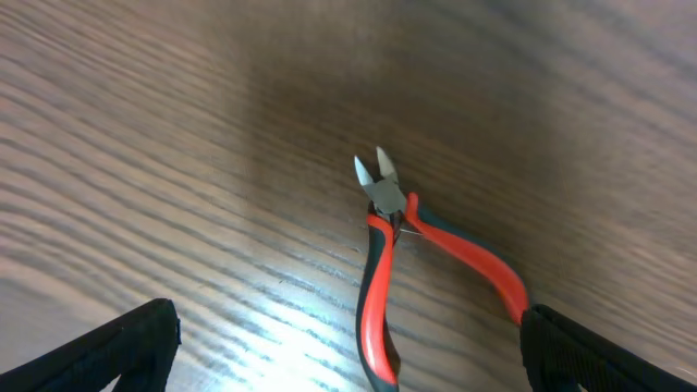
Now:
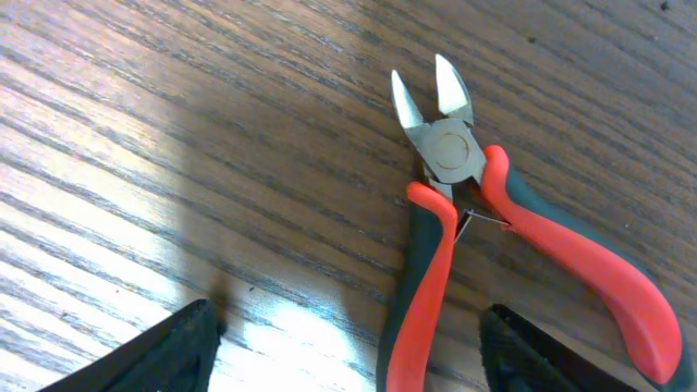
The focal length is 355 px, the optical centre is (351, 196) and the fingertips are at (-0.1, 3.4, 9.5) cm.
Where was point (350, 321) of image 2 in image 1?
[339, 300]
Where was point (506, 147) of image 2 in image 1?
[420, 193]
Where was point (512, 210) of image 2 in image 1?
[424, 227]
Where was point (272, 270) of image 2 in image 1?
[292, 270]
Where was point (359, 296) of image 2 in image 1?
[344, 283]
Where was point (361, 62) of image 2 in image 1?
[338, 151]
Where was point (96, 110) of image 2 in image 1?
[195, 183]
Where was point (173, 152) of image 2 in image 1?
[237, 205]
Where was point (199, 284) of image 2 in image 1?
[249, 280]
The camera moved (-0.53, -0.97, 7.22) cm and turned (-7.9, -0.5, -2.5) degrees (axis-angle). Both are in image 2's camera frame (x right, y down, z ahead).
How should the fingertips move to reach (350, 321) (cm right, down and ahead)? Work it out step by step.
Match in image 1: (339, 300)
Lens distortion: small
Without the rotation = (339, 300) rotated by (7.9, 0.5, 2.5) degrees = (339, 248)
Disparity in y = 248 − 321 = -73 px
Pixels from centre = 248 − 196 = 52 px
Depth = (focal length × move down − pixels from centre × move ahead) ÷ disparity = (355 × (-0.97) − 52 × 7.22) ÷ (-73) = (-344.35 − 375.44) ÷ (-73) = -719.79 ÷ (-73) = 9.9 cm
Right of the camera = (x − centre x) × depth ÷ focal length = (350 − 351) × 9.9 ÷ 355 = 0.0 cm
Down from the camera = (y − centre y) × depth ÷ focal length = (321 − 196) × 9.9 ÷ 355 = 3.5 cm
From the fingertips = (right, down, depth) − fingertips = (0.0, 3.5, 9.9) − (-0.1, 3.4, 9.5) = (0.1, 0.1, 0.4) cm
Between the fingers? yes
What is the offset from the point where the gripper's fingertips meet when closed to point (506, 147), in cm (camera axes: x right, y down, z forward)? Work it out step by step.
Match in image 1: (420, 193)
Lens distortion: small
Without the rotation = (420, 193) rotated by (7.9, 0.5, 2.5) degrees = (425, 147)
Disparity in x = 425 − 506 = -81 px
Pixels from centre = 425 − 351 = 74 px
Depth = (focal length × move right − pixels from centre × move ahead) ÷ disparity = (355 × (-0.53) − 74 × 7.22) ÷ (-81) = (-188.15 − 534.28) ÷ (-81) = -722.43 ÷ (-81) = 8.9 cm
Right of the camera = (x − centre x) × depth ÷ focal length = (506 − 351) × 8.9 ÷ 355 = 3.9 cm
Down from the camera = (y − centre y) × depth ÷ focal length = (147 − 196) × 8.9 ÷ 355 = -1.2 cm
From the fingertips = (right, down, depth) − fingertips = (3.9, -1.2, 8.9) − (-0.1, 3.4, 9.5) = (4.0, -4.6, -0.6) cm
Between the fingers? no
